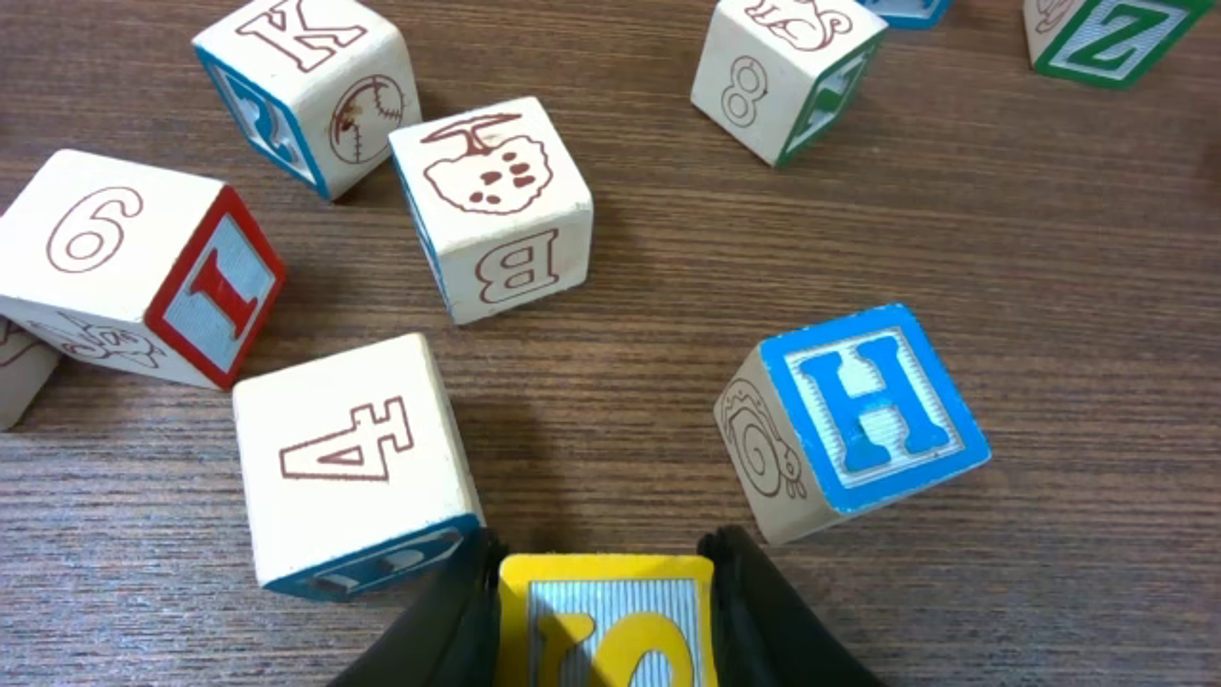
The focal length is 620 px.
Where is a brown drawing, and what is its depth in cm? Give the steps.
Pixel: (329, 457)
Edges: (282, 465), (411, 433)
Span in the image = √((411 - 282)² + (465 - 433)²) = 133 px
Physical span ≈ 1.8 cm
Depth = focal length · physical span / span in the image = 620 · 1.8 / 133 = 8.4 cm
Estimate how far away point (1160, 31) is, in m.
0.171
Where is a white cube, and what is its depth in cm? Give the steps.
Pixel: (493, 184)
Edges: (470, 113), (533, 301)
Span in the image = √((533 - 470)² + (301 - 113)²) = 198 px
Physical span ≈ 3.9 cm
Depth = focal length · physical span / span in the image = 620 · 3.9 / 198 = 12.2 cm
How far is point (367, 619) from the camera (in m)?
0.105
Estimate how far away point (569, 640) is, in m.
0.078
